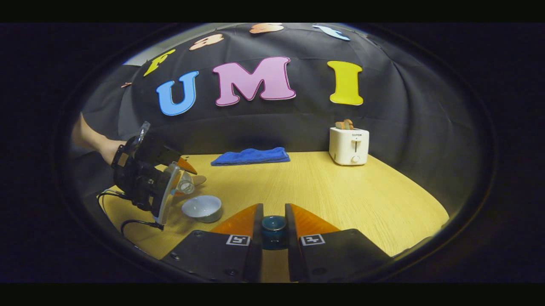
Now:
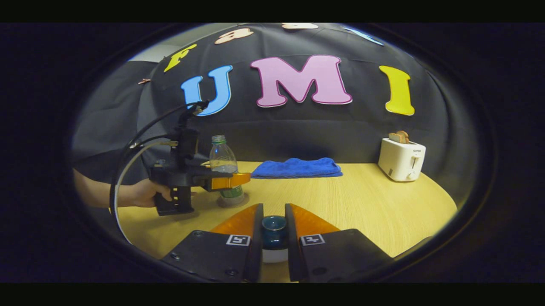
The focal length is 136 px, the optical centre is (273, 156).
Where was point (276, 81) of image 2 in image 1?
[232, 84]
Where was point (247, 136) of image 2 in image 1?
[209, 131]
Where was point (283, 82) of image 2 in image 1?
[237, 84]
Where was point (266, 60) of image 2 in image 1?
[225, 66]
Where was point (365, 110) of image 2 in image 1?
[310, 102]
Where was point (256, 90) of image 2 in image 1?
[216, 92]
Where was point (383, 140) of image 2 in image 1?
[330, 129]
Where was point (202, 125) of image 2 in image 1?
[172, 123]
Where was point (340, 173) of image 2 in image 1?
[288, 159]
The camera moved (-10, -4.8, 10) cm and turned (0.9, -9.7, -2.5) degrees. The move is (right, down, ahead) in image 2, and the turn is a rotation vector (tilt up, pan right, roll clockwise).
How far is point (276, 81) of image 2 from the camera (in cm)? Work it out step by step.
Same point in image 1: (232, 84)
Lens distortion: too large to triangulate
Depth ~ 48.3 cm
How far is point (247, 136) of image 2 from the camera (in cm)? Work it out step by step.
Same point in image 1: (209, 131)
Lens distortion: too large to triangulate
Depth ~ 63.1 cm
